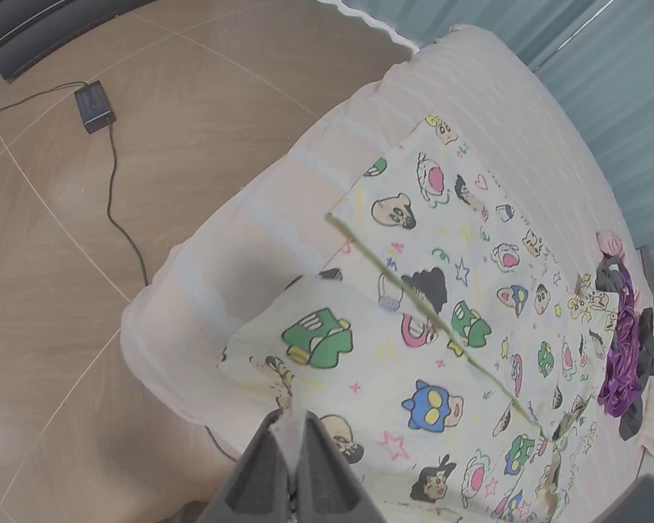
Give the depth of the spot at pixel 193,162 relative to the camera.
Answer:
~62.8cm
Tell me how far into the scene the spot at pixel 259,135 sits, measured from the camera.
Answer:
~72.5cm
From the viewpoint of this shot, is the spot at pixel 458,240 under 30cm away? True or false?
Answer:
true
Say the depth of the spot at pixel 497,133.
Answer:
~39.4cm
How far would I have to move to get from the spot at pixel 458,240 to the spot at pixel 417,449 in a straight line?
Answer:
~19.7cm
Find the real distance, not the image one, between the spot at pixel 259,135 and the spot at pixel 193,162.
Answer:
~21.8cm
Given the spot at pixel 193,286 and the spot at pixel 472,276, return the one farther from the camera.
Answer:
the spot at pixel 472,276
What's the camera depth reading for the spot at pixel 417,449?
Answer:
~16.9cm
